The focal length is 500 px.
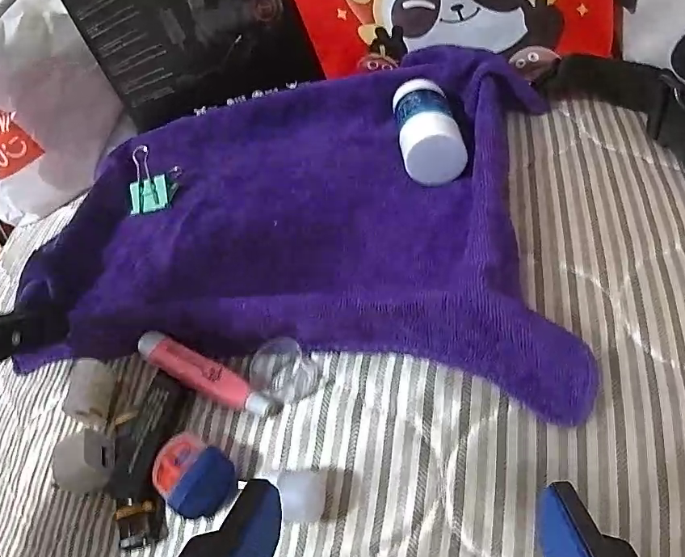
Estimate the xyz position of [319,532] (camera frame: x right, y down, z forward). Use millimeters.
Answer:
(-12, 101, 182)

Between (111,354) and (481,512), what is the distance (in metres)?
0.24

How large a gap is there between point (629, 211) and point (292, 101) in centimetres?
25.2

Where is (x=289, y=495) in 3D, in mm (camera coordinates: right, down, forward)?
(-23, 86, 186)

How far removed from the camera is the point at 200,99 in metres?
0.44

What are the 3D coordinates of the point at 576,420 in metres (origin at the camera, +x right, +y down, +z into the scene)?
(0.088, 0.052, 0.168)

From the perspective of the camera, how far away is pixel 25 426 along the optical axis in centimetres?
29.6

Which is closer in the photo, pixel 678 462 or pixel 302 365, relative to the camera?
pixel 678 462

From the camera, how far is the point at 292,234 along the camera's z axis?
0.30 metres

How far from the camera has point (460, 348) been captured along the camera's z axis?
0.640 feet

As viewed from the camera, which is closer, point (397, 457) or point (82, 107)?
point (397, 457)

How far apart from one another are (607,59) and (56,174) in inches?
19.88

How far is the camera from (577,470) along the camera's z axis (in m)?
0.16

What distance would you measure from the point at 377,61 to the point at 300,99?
0.06 metres

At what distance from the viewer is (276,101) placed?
37.1 cm

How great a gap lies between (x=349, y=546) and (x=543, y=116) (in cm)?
28.9

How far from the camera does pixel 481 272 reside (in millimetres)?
189

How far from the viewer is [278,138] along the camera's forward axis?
0.38 m

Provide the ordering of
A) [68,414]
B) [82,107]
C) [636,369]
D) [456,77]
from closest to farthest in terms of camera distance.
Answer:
[636,369] < [68,414] < [456,77] < [82,107]

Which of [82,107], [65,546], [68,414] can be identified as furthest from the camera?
[82,107]

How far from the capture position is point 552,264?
0.23 meters

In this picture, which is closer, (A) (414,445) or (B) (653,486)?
(B) (653,486)

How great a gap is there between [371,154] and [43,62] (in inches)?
13.24
